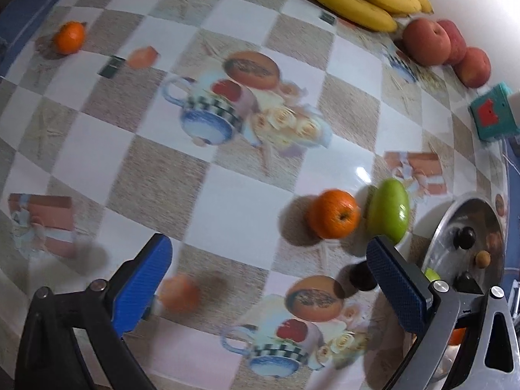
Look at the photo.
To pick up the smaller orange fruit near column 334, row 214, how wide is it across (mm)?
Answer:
37 mm
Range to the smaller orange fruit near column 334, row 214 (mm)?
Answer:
152 mm
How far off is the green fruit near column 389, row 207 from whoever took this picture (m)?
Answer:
0.161 m
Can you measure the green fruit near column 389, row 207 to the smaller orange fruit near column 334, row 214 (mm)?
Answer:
49 mm
